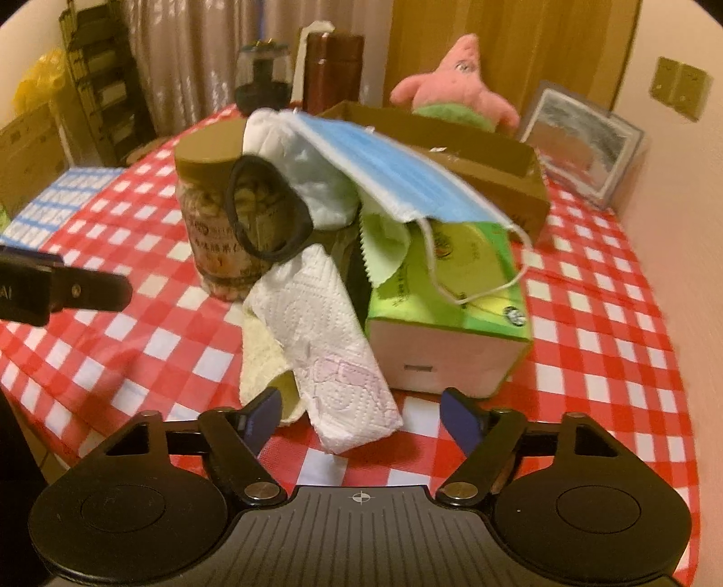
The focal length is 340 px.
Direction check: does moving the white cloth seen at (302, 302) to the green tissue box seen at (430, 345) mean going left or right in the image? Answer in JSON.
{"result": "right"}
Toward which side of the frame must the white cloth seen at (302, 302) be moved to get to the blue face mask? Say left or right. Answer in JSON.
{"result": "right"}
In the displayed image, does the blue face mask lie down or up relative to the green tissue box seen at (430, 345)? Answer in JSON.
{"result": "up"}
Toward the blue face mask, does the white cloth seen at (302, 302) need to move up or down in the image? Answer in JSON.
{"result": "up"}
